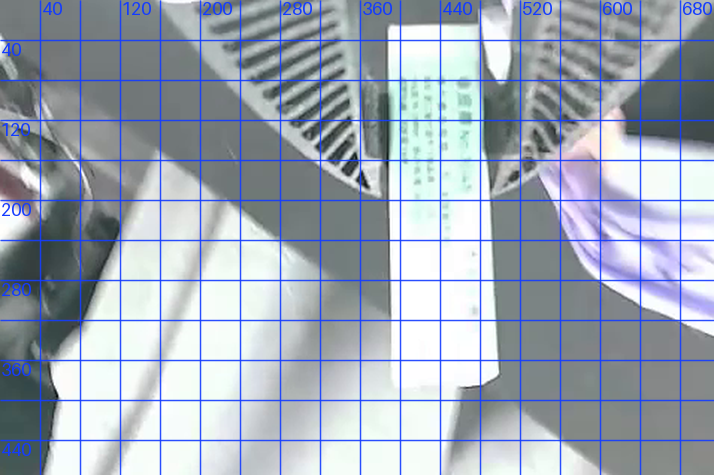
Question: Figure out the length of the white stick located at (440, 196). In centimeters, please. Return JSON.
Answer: {"result_cm": 6.8}

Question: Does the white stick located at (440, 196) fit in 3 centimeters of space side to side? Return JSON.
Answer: {"result": true}

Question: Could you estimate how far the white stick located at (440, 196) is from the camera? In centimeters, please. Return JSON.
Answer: {"result_cm": 12.5}

